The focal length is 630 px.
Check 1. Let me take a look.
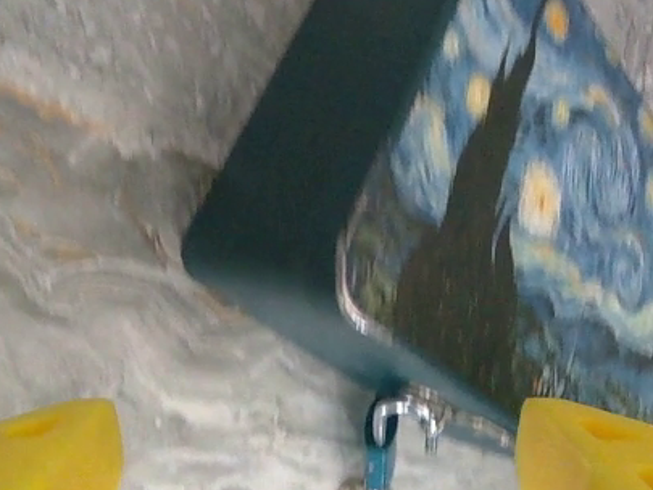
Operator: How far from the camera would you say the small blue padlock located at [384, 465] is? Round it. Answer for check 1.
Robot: 23 cm
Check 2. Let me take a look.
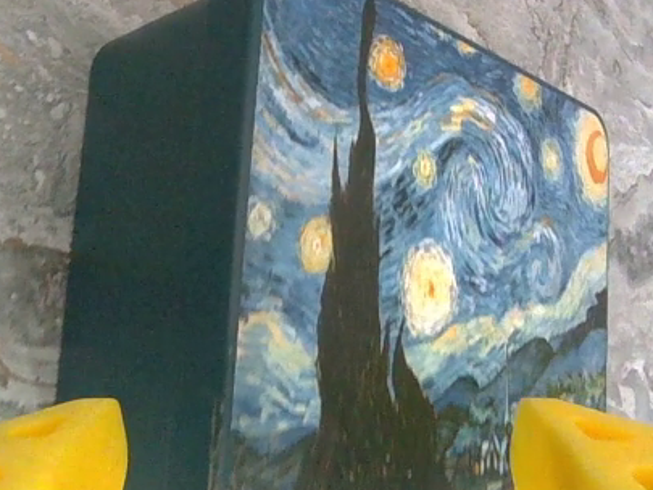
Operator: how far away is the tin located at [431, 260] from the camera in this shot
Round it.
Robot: 16 cm
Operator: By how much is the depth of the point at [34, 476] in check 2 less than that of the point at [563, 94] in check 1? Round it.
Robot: 12 cm
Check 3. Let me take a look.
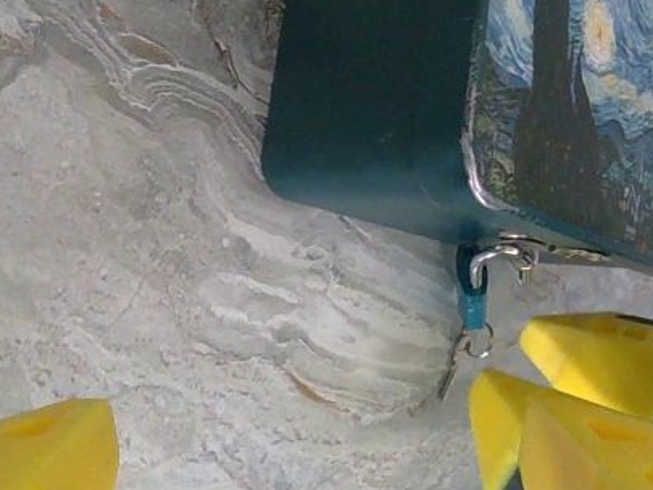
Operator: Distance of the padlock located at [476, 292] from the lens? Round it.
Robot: 25 cm
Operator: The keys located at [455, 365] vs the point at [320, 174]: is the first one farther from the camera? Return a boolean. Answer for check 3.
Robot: true
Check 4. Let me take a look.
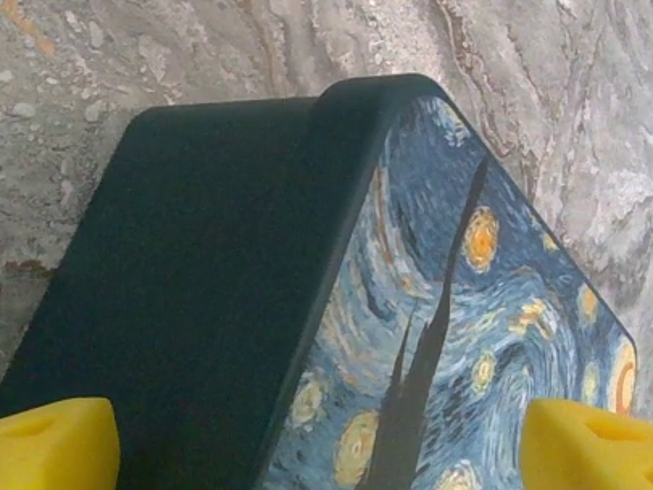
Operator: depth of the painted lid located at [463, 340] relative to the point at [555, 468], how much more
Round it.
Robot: 4 cm
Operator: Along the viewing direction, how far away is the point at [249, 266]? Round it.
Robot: 10 cm
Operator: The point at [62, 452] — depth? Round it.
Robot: 8 cm
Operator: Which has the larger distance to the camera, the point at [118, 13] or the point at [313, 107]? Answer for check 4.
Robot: the point at [118, 13]
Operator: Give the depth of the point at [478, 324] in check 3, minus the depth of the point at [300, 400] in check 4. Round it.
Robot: 17 cm
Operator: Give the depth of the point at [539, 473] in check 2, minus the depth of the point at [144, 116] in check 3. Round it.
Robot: -8 cm
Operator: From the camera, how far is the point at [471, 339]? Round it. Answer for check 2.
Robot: 17 cm
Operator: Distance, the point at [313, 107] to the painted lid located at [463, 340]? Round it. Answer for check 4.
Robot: 5 cm
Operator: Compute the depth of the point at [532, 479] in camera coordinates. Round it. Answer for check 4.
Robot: 9 cm
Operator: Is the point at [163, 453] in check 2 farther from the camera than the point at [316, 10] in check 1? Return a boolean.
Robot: false
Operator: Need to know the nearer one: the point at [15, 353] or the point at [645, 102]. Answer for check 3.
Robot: the point at [15, 353]
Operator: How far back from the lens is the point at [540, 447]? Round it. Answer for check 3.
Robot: 9 cm
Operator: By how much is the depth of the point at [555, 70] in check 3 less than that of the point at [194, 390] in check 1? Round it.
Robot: 4 cm
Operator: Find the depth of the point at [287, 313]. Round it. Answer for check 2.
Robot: 12 cm
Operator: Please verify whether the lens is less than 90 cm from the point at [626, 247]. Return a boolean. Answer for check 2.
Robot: true
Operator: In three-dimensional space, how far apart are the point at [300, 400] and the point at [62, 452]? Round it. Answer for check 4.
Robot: 3 cm
